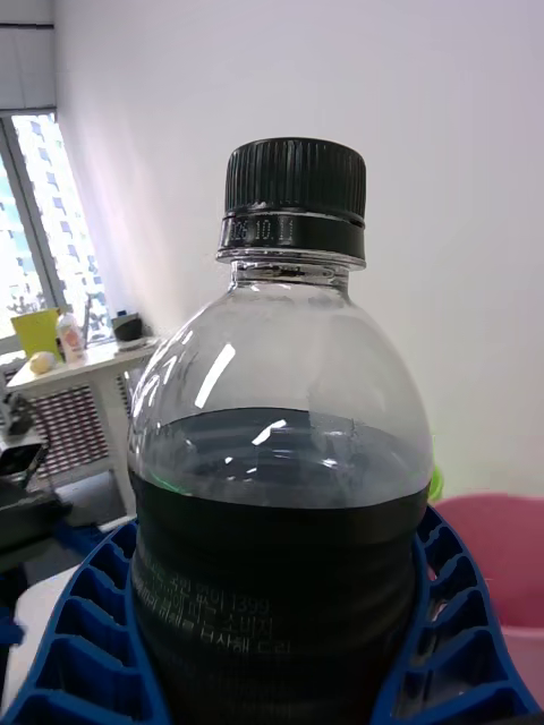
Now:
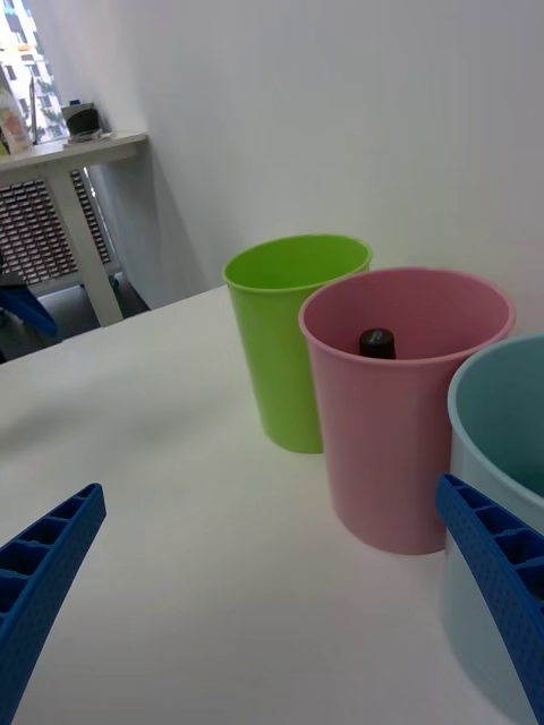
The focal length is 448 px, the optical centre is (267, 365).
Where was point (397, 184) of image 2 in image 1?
[444, 396]
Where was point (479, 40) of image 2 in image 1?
[507, 289]
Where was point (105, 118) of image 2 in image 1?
[149, 326]
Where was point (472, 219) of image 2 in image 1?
[529, 432]
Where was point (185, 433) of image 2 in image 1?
hidden
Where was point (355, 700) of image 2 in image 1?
out of view
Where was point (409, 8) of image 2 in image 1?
[436, 264]
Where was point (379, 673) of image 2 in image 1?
out of view
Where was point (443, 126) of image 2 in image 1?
[484, 351]
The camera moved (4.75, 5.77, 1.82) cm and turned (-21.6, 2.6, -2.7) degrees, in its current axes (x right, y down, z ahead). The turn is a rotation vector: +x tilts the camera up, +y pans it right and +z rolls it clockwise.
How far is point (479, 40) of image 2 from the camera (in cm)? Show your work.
Match in image 1: (507, 289)
Lens distortion: too large to triangulate
Estimated depth ≈ 39.6 cm
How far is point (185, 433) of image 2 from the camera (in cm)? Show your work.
Match in image 1: hidden, so can't triangulate
Estimated depth ≈ 64.7 cm
